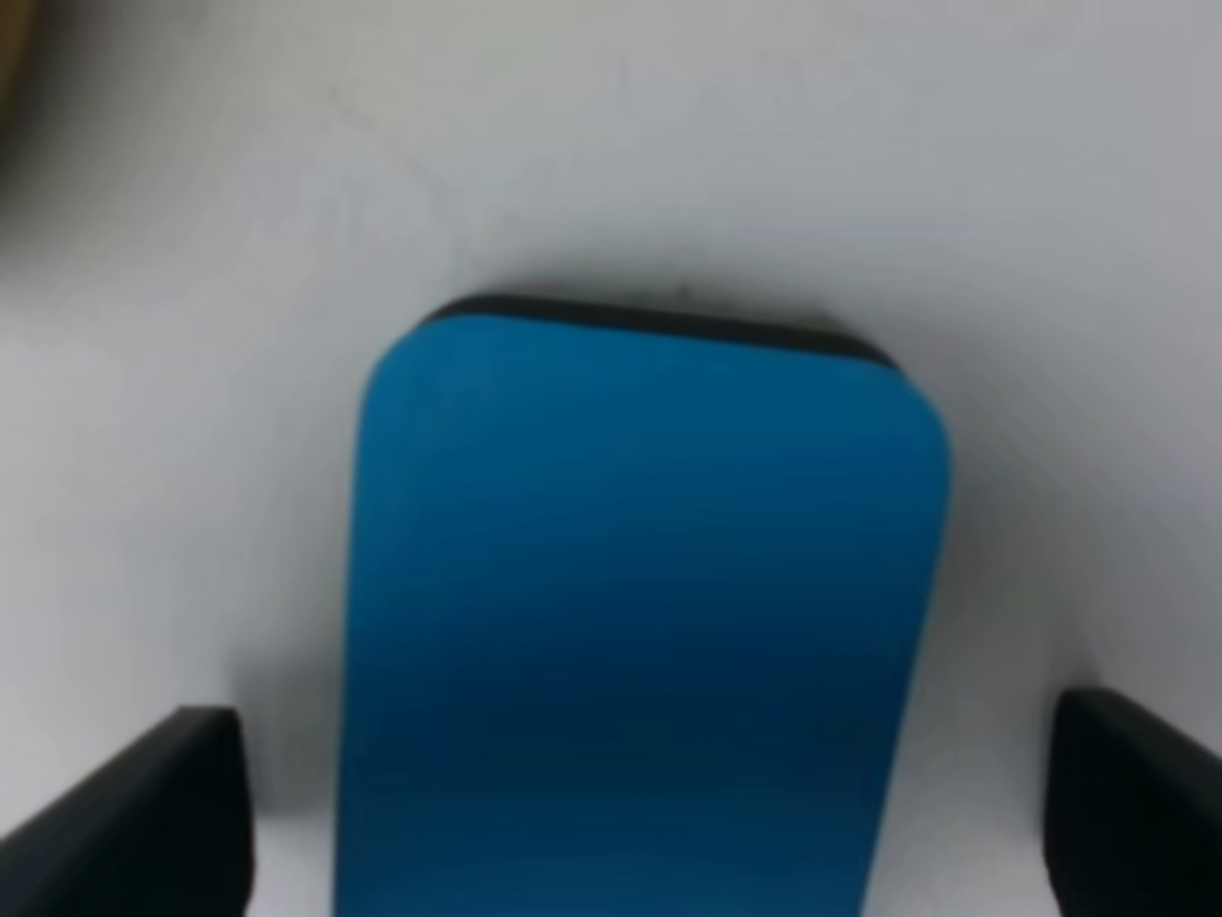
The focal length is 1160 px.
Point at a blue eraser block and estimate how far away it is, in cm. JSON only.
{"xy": [631, 612], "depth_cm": 11.6}
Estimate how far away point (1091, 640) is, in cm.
13.4
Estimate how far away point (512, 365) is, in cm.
11.0
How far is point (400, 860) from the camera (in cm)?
12.3
